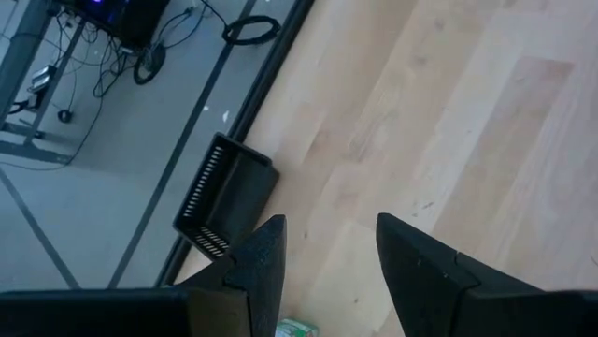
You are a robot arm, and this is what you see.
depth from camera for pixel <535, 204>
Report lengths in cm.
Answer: Close to 29.7 cm.
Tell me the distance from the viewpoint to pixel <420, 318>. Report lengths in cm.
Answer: That's 7.5 cm.
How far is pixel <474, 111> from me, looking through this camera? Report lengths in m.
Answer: Roughly 0.339 m.
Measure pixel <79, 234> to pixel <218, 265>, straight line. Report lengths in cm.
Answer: roughly 253.7 cm
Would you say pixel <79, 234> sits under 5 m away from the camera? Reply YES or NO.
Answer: YES
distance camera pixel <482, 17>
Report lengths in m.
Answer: 0.355 m or so.
